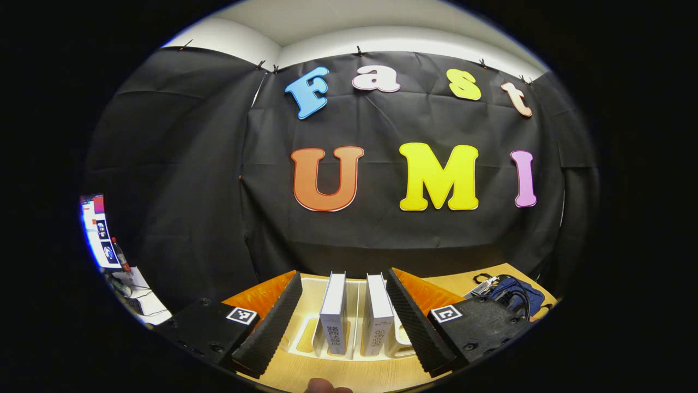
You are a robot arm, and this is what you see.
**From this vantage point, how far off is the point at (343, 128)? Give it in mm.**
685

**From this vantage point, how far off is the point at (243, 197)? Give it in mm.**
700

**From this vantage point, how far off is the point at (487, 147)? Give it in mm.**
544

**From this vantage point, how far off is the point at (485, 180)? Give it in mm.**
554

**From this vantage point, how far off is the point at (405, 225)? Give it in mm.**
637

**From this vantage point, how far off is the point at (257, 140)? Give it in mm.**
697

